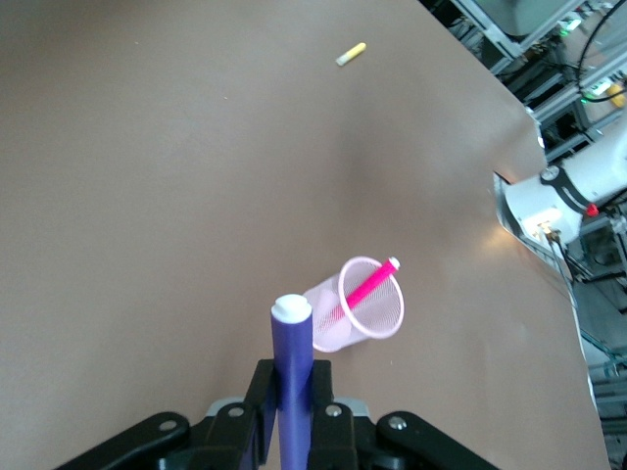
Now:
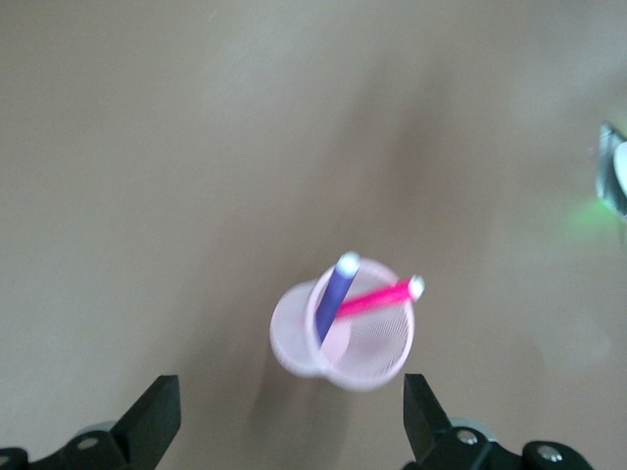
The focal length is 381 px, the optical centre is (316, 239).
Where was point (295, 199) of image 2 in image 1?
[299, 227]
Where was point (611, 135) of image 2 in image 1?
[500, 180]
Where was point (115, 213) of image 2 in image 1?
[179, 238]
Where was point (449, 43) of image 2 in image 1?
[383, 117]
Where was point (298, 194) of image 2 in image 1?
[300, 223]
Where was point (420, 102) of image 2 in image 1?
[371, 158]
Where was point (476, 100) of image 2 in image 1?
[408, 156]
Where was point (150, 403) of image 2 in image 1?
on the gripper
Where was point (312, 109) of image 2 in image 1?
[300, 163]
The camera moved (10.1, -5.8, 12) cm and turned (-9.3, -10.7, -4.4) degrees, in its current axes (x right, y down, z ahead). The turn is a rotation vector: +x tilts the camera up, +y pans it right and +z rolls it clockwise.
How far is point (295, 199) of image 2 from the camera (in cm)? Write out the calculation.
Same point in image 1: (299, 227)
Lens distortion: small
With the camera's turn undone = (299, 227) rotated by (9.3, 10.7, 4.4) degrees = (374, 165)
Disparity in x = 374 - 295 = 79 px
Pixels from centre = 374 - 316 = 58 px
Depth = (focal length · move right - pixels from centre · move ahead) / disparity = (381 · 10.1 - 58 · 12) / 79 = (3848.1 - 696) / 79 = 3152.1 / 79 = 39.9 cm
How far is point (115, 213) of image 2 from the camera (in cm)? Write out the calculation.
Same point in image 1: (179, 238)
Lens distortion: small
With the camera's turn undone = (179, 238) rotated by (9.3, 10.7, 4.4) degrees = (257, 169)
Disparity in x = 257 - 115 = 142 px
Pixels from centre = 257 - 316 = -59 px
Depth = (focal length · move right - pixels from centre · move ahead) / disparity = (381 · 10.1 - (-59) · 12) / 142 = (3848.1 - (-708)) / 142 = 4556.1 / 142 = 32.1 cm
